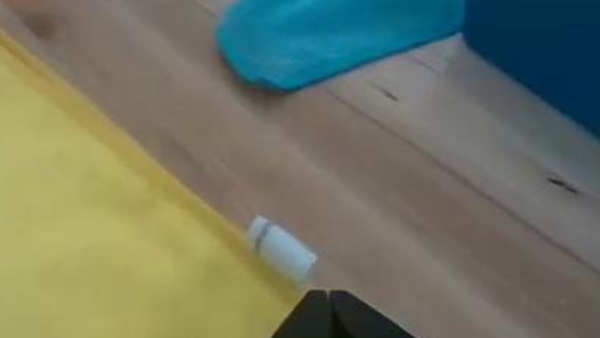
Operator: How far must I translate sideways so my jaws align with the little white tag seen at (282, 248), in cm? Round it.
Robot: 1 cm to the left
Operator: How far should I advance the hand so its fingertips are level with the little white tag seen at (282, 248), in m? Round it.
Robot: Around 0.05 m
